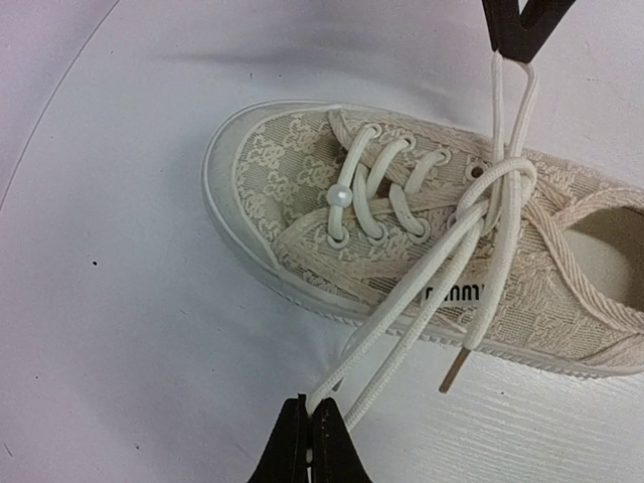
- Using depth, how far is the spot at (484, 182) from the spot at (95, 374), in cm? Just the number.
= 27.9
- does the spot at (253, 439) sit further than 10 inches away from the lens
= Nope
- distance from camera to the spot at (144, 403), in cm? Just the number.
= 19.5
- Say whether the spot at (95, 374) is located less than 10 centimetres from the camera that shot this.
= Nope
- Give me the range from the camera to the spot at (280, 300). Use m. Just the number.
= 0.184
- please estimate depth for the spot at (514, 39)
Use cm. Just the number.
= 10.7
